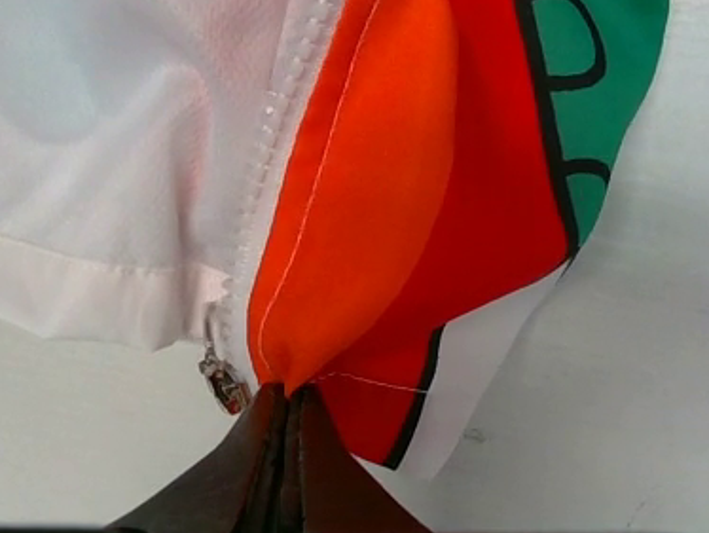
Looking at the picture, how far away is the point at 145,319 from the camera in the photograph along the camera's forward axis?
0.684 ft

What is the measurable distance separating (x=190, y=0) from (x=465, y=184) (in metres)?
0.079

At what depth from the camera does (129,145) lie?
20.4cm

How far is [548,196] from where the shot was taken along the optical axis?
18.1 cm

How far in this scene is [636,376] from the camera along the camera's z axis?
199mm

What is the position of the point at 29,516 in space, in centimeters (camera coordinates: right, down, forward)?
(-11.7, 9.0, 25.6)

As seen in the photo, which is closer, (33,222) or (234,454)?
(234,454)

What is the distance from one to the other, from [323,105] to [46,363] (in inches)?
5.47

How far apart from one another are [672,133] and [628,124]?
0.035ft

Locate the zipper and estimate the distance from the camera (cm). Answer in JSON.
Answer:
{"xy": [285, 99], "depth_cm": 17.8}

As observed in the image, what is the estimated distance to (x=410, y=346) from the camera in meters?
0.189

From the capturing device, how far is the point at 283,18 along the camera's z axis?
181 mm

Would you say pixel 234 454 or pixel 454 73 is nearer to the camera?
pixel 234 454

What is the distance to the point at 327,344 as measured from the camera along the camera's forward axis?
15.0 cm

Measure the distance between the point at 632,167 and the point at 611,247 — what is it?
2.0 cm

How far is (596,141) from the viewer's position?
181mm

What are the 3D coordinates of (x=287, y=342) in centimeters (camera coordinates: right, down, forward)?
(-1.3, 1.5, 14.6)

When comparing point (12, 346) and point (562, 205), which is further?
point (12, 346)
